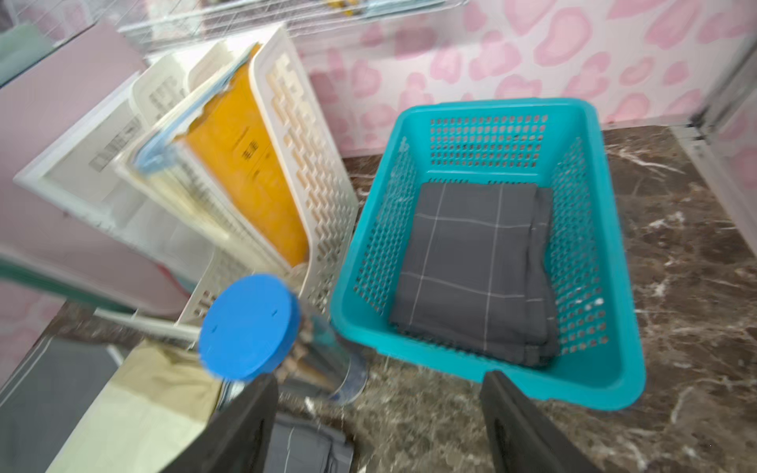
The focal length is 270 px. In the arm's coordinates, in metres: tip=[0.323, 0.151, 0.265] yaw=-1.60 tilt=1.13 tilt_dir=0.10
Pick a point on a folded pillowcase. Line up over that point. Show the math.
Folded pillowcase: at (471, 266)
Going straight down, the gripper lands at: (433, 433)
Gap right in the image ≈ 0.071 m
Gap up in the image ≈ 0.161 m
Image right, in the arm's axes = (cos(yaw), sin(yaw)) = (cos(-1.60), sin(-1.60)) = (-0.029, -1.000)
Image up, in the arm's axes = (-sin(yaw), cos(yaw)) = (1.000, -0.029)
Move = gap right * image right + gap up * image up = 0.071 * (-0.029, -1.000) + 0.161 * (1.000, -0.029) = (0.159, -0.076) m
Goal = tip + move = (0.323, 0.151) + (0.159, -0.076) = (0.482, 0.075) m
Distance to move = sqrt(0.159^2 + (-0.076)^2) = 0.176 m
Lined up already (within 0.02 m)? 0.176 >= 0.02, so no
